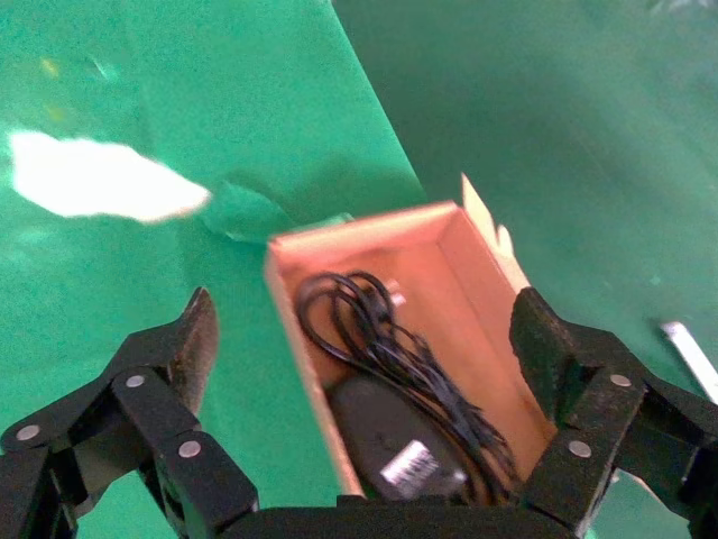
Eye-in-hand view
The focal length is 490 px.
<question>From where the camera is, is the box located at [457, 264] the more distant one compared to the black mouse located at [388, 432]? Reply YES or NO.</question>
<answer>YES</answer>
